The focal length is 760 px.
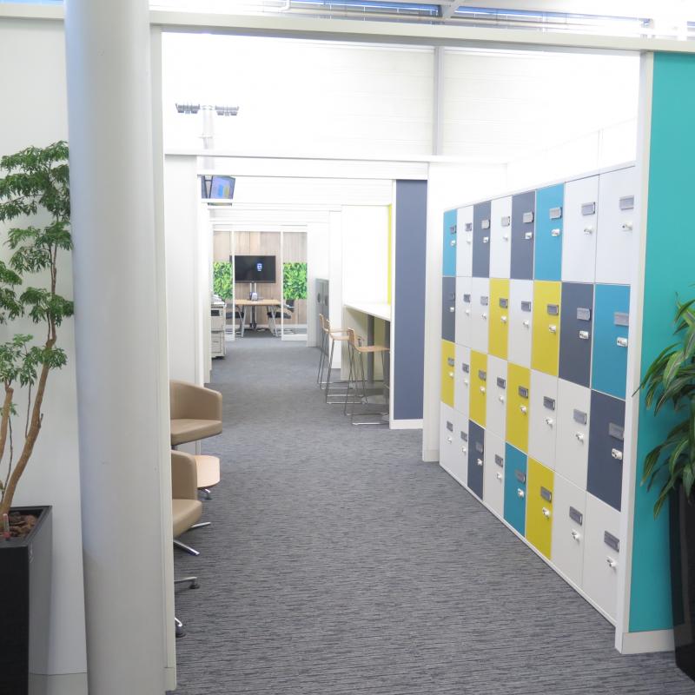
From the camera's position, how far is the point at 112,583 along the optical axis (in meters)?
2.38

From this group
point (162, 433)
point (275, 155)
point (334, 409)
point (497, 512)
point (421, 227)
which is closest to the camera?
point (162, 433)

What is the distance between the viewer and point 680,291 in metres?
2.83

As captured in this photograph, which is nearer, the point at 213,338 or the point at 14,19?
the point at 14,19

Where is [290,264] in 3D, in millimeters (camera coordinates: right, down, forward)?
(-1111, -1620, 14797)

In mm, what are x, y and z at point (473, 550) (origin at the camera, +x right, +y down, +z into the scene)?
(667, 1071, 4000)

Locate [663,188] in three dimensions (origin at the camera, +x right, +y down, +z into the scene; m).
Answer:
(1.17, -0.59, 2.80)

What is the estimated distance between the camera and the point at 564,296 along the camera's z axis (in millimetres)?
3561

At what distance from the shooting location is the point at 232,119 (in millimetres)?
9133

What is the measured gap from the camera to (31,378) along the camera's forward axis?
7.79 ft

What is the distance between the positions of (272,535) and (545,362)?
1.76 meters

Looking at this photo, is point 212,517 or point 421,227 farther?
point 421,227

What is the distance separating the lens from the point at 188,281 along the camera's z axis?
5367 mm

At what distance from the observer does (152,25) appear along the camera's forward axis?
2488mm

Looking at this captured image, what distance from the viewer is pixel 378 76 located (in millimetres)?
9305

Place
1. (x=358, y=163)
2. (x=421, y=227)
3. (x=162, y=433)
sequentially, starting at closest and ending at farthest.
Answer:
(x=162, y=433), (x=421, y=227), (x=358, y=163)

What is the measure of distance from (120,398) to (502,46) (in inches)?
71.5

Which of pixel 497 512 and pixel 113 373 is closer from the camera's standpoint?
pixel 113 373

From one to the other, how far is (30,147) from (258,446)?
412 cm

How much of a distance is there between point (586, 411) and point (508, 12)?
6.64 m

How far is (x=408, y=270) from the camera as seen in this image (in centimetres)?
644

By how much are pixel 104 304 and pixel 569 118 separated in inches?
336

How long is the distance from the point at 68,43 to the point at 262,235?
1321 centimetres
